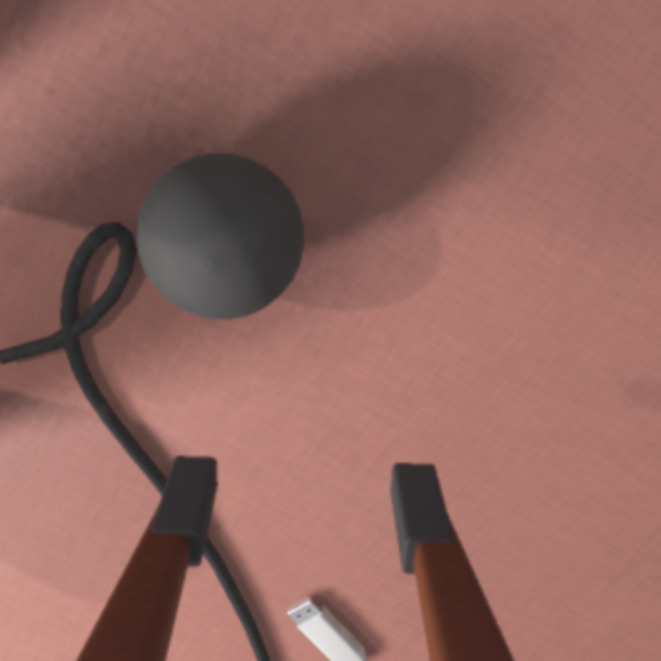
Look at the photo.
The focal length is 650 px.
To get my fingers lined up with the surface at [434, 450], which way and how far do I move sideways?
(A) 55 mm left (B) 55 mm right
B
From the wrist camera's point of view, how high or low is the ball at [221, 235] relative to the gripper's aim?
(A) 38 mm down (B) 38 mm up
B
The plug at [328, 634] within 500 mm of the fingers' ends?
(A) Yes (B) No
A
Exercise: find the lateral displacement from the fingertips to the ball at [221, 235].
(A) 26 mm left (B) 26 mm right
A
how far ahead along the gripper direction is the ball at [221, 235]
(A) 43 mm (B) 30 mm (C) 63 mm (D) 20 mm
C
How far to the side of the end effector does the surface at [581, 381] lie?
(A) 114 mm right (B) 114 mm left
A
